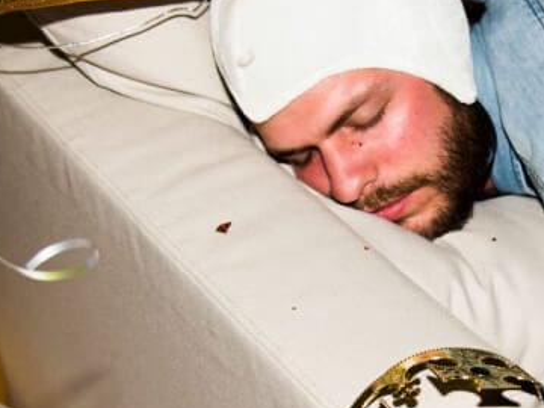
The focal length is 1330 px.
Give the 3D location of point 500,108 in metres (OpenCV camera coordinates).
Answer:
(0.24, -0.10, 1.41)

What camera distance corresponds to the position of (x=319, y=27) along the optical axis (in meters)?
1.33

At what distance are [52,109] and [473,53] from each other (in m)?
0.45

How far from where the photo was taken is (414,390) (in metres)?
1.07

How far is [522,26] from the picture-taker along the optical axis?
1382 mm

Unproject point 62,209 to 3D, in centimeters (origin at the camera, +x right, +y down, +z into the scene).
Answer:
(-22, 1, 146)

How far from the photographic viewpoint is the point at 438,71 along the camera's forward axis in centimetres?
137

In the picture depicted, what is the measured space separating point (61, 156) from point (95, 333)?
8.4 inches

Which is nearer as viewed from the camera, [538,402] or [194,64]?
[538,402]

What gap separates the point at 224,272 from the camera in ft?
4.03

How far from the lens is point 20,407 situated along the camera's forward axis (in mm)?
1900

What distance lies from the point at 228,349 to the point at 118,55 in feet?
1.26

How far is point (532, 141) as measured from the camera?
1.36 m

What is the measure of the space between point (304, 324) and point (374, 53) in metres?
0.33

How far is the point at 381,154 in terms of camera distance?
4.57ft

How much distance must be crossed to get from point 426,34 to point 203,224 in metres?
0.31

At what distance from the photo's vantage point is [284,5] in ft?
4.39

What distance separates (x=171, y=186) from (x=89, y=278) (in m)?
0.18

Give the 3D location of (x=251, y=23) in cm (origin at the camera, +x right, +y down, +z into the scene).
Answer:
(-2, -18, 135)
